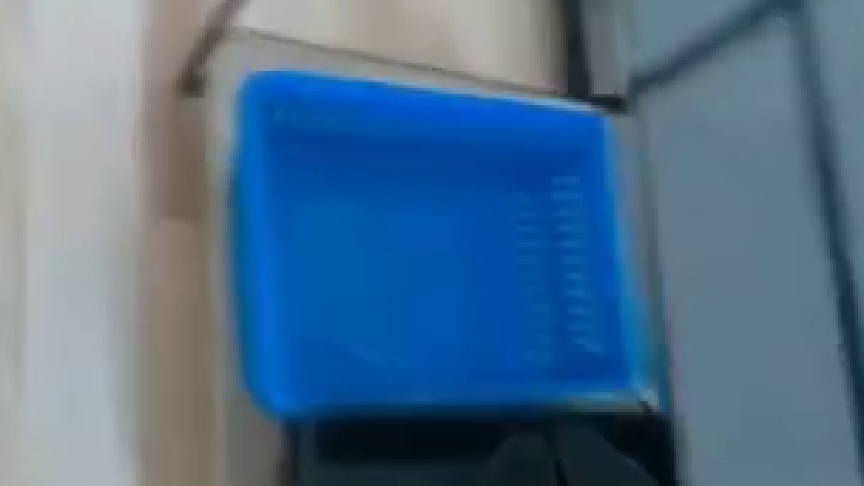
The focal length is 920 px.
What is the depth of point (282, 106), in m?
0.319
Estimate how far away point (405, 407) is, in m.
0.308
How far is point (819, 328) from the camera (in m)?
1.935
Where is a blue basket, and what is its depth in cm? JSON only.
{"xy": [422, 197], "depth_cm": 39.6}
